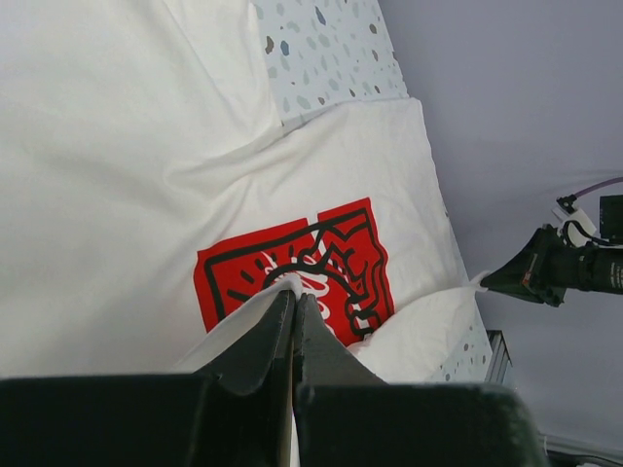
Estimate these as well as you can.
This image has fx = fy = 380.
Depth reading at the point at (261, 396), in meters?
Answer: ~0.064 meters
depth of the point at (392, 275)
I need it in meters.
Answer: ~0.484 meters
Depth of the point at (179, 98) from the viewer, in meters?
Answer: ~0.277 meters
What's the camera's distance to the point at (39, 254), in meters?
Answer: ~0.203 meters
